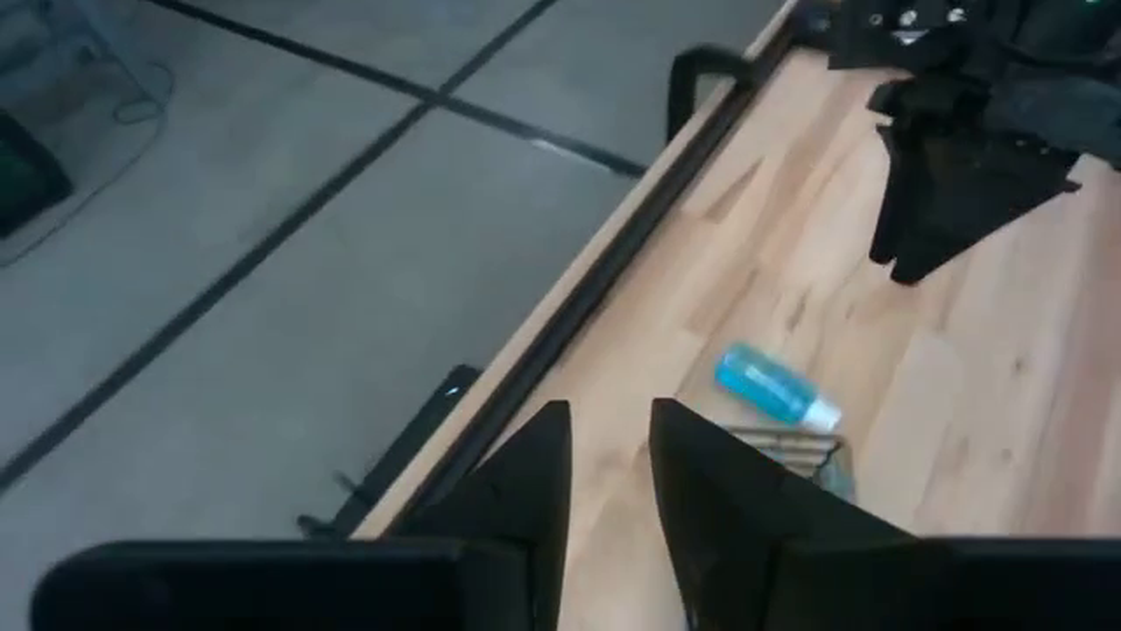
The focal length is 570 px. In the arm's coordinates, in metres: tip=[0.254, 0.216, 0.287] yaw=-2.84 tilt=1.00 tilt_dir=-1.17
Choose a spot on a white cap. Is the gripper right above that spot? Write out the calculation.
White cap: pixel (824, 412)
Spot straight below the gripper: below the image
Gap right in the image ≈ 0.134 m
Gap up in the image ≈ 0.140 m
Image right, in the arm's axes = (cos(yaw), sin(yaw)) = (cos(-2.84), sin(-2.84)) = (-0.955, -0.297)
Image up, in the arm's axes = (-sin(yaw), cos(yaw)) = (0.297, -0.955)
Move = gap right * image right + gap up * image up = 0.134 * (-0.955, -0.297) + 0.140 * (0.297, -0.955) = (-0.086, -0.173) m
New position = tip + move = (0.254, 0.216) + (-0.086, -0.173) = (0.168, 0.043) m
Distance to move = sqrt((-0.086)^2 + (-0.173)^2) = 0.193 m
Lined up (within 0.02 m)? 0.193 >= 0.02, so no
